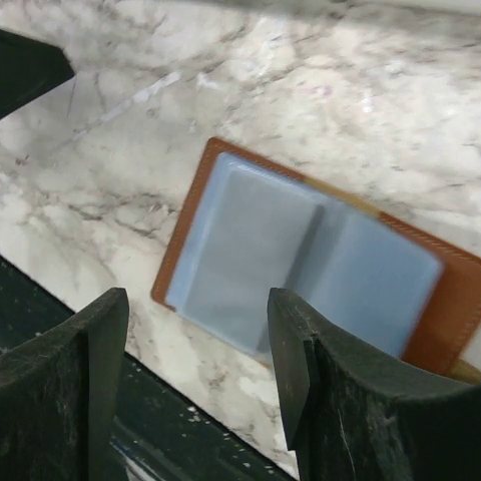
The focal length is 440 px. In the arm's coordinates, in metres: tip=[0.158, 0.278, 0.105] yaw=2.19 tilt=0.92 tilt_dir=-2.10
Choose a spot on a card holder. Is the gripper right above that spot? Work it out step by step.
Card holder: at (273, 230)
Going straight down, the gripper lands at: (278, 270)
Gap right in the picture ≈ -0.003 m
Gap up in the picture ≈ 0.020 m
Picture right, in the arm's axes = (cos(yaw), sin(yaw)) = (cos(2.19), sin(2.19)) = (-0.580, 0.814)
Picture up, in the arm's axes = (-sin(yaw), cos(yaw)) = (-0.814, -0.580)
Move = gap right · picture right + gap up · picture up = -0.003 · (-0.580, 0.814) + 0.020 · (-0.814, -0.580) = (-0.015, -0.014) m
Goal = tip + move = (0.158, 0.278) + (-0.015, -0.014) = (0.143, 0.264) m
Length of the move = √((-0.015)² + (-0.014)²) = 0.021 m
Lined up (within 0.02 m)? 0.021 ≥ 0.02, so no
